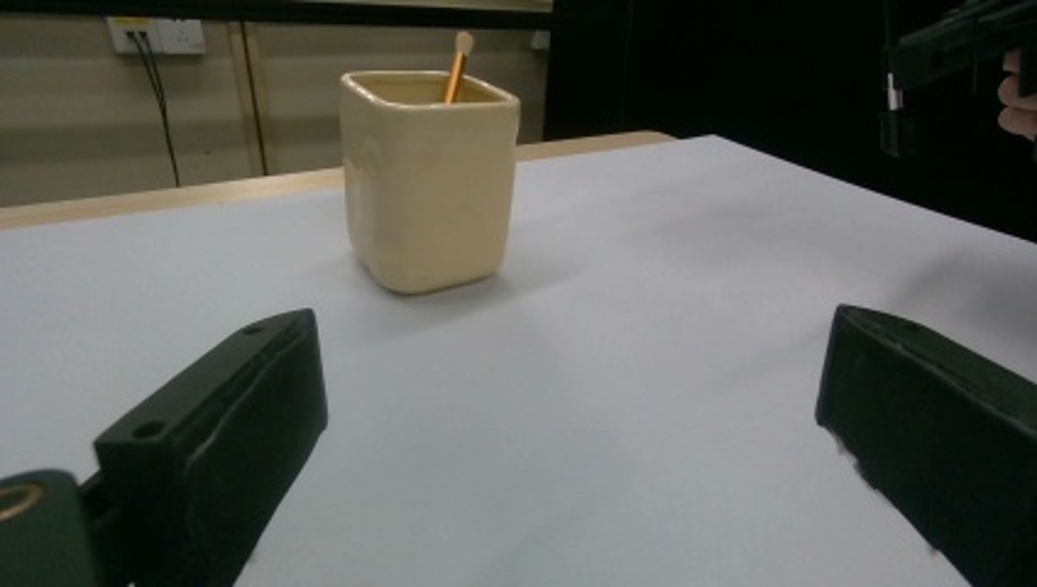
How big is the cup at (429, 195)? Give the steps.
Physical size ≈ 13.5 cm
Edges: (429, 72), (429, 292)
Size in pixels = 292 - 72 = 220 px
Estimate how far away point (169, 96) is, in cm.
119.6
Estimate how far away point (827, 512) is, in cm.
21.0
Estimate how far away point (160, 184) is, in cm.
125.6
